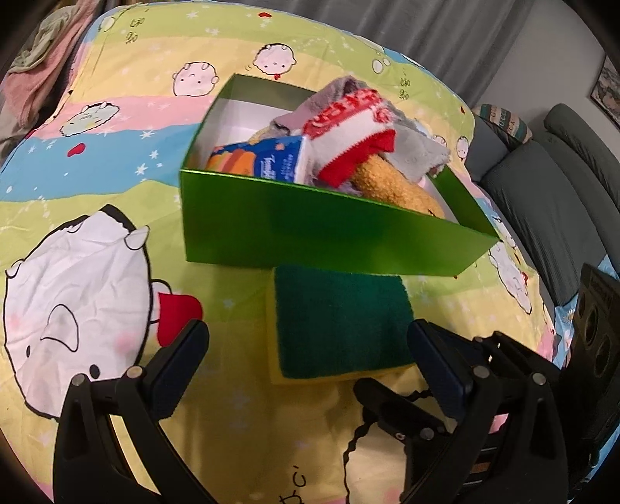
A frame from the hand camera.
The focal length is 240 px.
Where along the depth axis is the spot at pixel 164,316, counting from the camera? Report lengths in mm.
Approximately 119 mm.
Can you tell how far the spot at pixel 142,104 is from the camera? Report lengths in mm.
Approximately 234 mm.
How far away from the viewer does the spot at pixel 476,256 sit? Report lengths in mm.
Approximately 205 mm.
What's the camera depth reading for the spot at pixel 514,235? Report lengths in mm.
Approximately 575 mm.
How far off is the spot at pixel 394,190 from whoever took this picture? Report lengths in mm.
Approximately 154 mm.
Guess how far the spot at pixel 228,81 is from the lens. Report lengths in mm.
Approximately 172 mm.
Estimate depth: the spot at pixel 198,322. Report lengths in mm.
Approximately 97 mm.
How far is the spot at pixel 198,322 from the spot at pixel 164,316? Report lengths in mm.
Approximately 43 mm.
